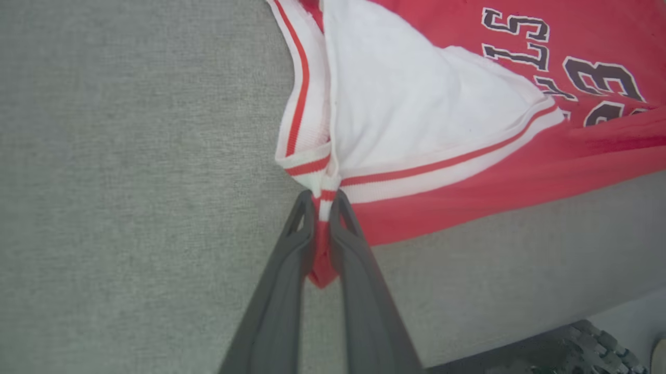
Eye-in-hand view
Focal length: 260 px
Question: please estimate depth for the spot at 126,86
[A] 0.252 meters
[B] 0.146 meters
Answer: [B] 0.146 meters

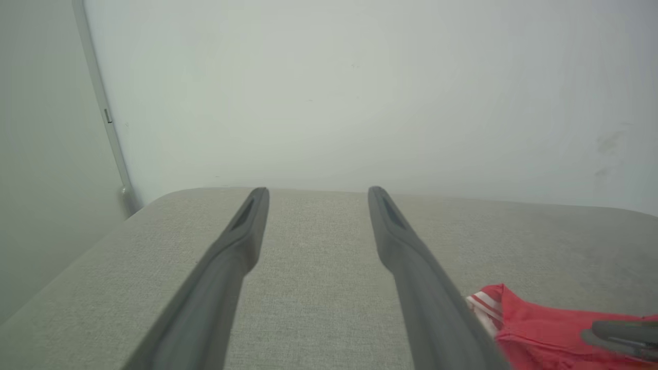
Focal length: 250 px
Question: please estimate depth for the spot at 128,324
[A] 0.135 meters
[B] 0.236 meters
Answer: [B] 0.236 meters

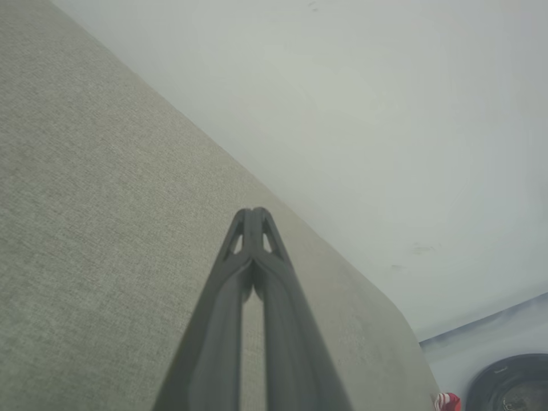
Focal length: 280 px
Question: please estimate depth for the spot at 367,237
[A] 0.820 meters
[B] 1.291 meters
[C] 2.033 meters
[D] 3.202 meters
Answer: [A] 0.820 meters

